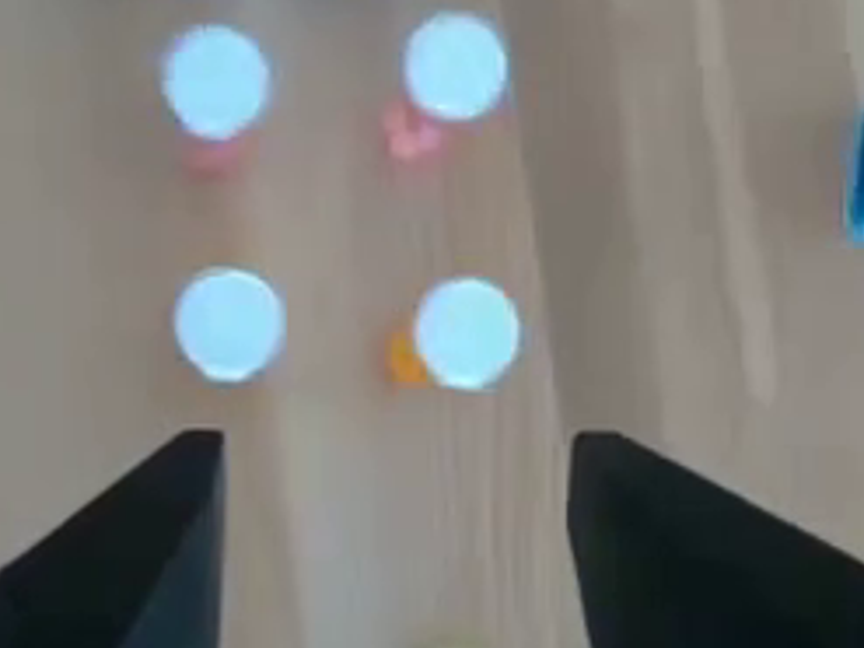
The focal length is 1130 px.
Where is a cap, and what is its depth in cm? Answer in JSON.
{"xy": [229, 320], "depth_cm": 28.2}
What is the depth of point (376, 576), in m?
0.337
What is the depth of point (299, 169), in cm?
35.3
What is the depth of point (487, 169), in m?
0.359
